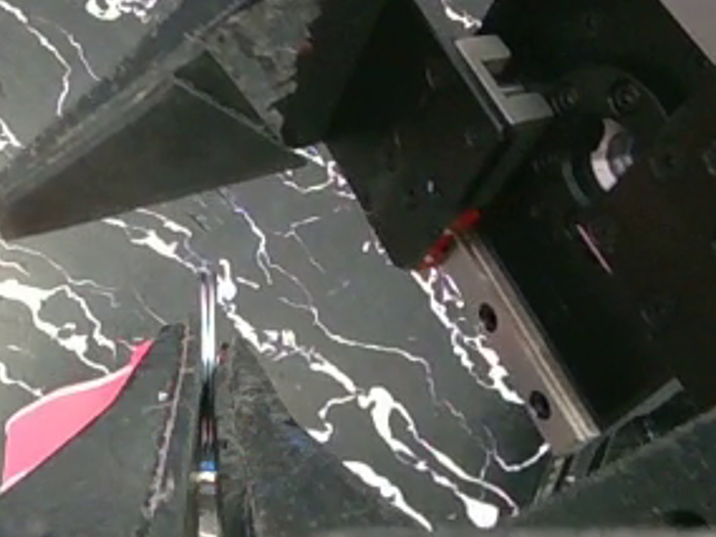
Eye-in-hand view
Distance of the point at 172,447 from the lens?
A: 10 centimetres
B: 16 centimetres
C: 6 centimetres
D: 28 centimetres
A: 10 centimetres
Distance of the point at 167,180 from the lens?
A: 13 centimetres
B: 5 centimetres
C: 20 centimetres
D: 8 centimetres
C: 20 centimetres
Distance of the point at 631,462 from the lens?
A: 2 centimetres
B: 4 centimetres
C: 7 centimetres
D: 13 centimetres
D: 13 centimetres
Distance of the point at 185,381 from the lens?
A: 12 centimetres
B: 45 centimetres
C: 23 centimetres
A: 12 centimetres
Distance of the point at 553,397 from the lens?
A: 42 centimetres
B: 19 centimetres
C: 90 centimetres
B: 19 centimetres
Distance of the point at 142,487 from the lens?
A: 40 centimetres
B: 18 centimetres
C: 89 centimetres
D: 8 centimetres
D: 8 centimetres
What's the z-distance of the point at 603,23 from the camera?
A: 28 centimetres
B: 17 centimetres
B: 17 centimetres
